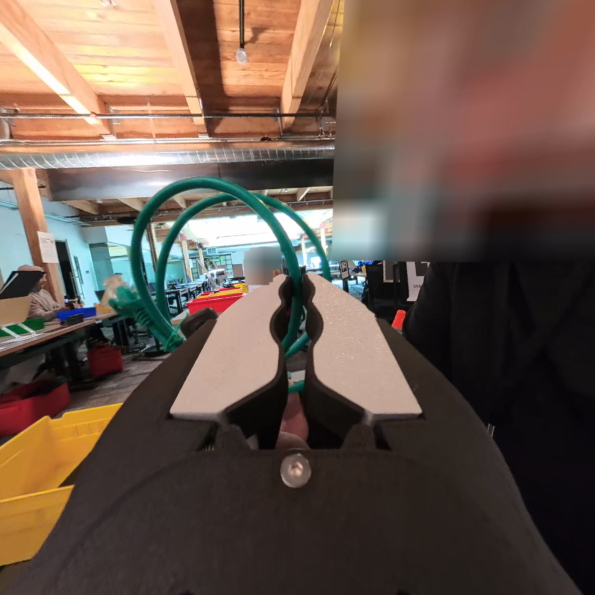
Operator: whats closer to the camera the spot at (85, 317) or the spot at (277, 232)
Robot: The spot at (277, 232)
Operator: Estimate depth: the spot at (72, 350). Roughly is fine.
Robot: 277 cm
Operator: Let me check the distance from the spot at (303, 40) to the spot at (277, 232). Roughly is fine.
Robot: 342 cm
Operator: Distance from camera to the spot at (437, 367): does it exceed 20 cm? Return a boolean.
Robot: True
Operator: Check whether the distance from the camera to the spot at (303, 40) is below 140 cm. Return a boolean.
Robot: False
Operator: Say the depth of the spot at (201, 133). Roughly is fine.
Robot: 363 cm
